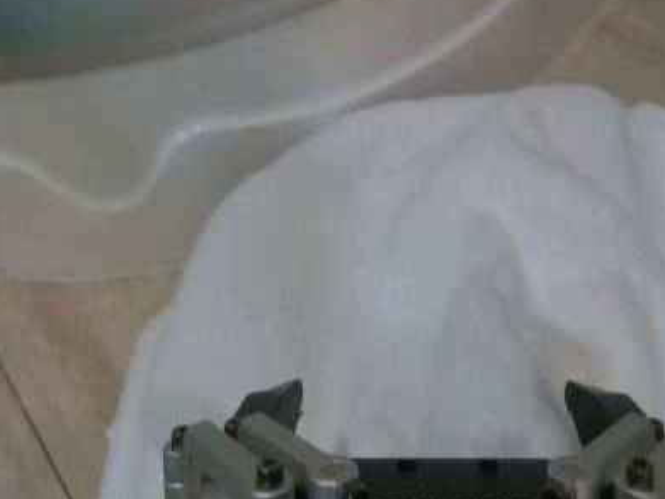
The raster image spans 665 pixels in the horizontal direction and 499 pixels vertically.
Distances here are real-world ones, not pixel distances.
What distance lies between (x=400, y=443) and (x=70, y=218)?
30.2 cm

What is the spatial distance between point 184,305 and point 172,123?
10.1cm

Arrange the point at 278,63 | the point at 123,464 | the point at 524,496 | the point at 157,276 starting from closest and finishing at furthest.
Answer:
the point at 524,496 < the point at 123,464 < the point at 278,63 < the point at 157,276

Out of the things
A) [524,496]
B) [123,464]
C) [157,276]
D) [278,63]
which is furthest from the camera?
[157,276]

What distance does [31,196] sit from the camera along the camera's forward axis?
0.44 metres

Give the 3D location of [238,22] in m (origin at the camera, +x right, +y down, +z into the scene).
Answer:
(-0.059, -0.112, 0.370)

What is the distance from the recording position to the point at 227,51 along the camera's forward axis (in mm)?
376

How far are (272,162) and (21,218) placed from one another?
0.644 feet

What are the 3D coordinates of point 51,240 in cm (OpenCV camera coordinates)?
(-21.4, -0.6, 46.2)

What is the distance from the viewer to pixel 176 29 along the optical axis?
0.37 meters

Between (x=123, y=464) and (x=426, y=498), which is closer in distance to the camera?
(x=426, y=498)

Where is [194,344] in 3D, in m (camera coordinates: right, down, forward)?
(-0.078, 0.042, 0.341)

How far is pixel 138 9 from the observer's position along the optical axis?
0.36 metres

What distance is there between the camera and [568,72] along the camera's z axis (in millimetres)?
483

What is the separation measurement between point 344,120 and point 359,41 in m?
0.04

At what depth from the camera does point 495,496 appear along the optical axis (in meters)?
0.14

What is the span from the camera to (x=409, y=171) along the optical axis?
370 millimetres

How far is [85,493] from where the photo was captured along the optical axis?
1.253 ft

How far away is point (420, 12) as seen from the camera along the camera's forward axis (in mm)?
414

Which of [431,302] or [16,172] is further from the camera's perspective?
[16,172]

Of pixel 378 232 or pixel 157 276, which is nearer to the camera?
pixel 378 232

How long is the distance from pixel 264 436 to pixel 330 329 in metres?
0.17

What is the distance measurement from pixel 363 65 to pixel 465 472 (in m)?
0.30
